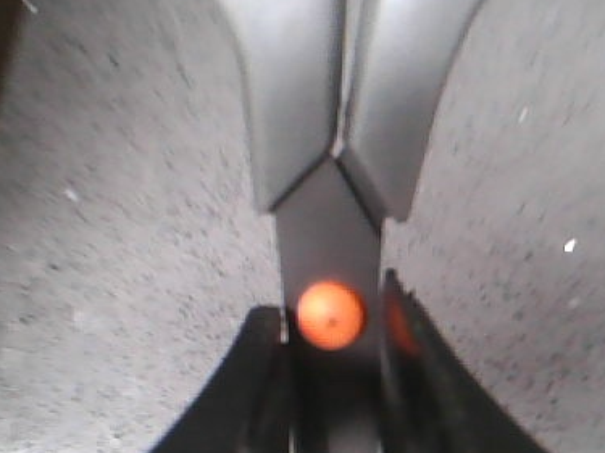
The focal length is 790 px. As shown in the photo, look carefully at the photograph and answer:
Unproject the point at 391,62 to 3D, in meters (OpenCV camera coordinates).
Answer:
(0.010, -0.019, 0.092)

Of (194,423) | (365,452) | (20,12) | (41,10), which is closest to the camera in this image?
(194,423)

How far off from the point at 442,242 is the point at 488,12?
119 mm

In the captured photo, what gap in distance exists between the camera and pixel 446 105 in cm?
37.5

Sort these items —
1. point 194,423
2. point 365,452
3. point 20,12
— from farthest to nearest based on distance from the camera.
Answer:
point 20,12 > point 365,452 > point 194,423

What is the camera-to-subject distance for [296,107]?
9.7 centimetres

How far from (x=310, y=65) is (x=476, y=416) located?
44 mm

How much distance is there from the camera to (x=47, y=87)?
36.9 centimetres

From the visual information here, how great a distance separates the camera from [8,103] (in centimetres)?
35.7

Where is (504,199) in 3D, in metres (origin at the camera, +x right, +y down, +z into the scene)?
(0.093, -0.013, 0.366)

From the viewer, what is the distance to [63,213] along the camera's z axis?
0.358 m

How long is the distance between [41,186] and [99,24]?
0.082 m

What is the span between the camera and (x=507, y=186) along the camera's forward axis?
1.206 ft

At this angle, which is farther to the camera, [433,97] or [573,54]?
[573,54]

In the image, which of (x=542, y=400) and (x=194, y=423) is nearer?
(x=194, y=423)

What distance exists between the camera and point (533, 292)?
14.11 inches

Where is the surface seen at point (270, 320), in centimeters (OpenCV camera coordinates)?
(-0.4, 1.2, 10.9)

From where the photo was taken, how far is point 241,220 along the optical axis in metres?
0.360

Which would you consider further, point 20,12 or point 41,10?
point 41,10

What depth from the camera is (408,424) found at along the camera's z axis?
8.9 cm

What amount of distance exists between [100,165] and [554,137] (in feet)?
0.695

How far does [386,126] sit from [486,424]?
0.118 ft
